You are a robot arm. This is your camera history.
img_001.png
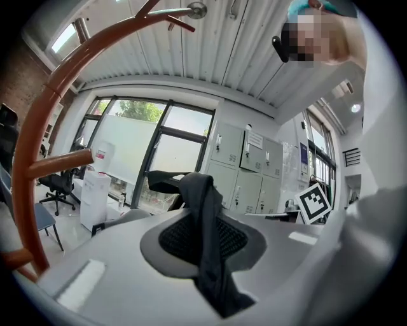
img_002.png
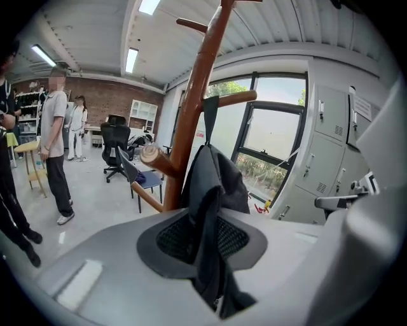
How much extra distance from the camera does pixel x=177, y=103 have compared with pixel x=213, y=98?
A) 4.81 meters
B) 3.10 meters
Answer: B)
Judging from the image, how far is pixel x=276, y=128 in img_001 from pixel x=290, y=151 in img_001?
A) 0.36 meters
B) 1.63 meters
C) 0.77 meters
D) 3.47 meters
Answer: C)
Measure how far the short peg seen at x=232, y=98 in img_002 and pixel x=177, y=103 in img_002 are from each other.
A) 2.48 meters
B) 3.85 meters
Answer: B)
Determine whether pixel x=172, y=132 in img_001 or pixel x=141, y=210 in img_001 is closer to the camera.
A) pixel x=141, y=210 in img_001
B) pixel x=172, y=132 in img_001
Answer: A)
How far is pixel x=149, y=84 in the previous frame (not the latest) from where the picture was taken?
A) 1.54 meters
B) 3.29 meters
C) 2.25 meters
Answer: A)
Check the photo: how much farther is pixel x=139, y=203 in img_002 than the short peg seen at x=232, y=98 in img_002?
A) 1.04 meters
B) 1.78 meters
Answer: A)
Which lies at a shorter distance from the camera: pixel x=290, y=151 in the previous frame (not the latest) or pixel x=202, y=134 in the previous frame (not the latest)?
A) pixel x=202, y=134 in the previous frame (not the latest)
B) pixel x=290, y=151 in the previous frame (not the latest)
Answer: B)
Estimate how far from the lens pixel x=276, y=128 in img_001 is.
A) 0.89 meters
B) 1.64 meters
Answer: B)
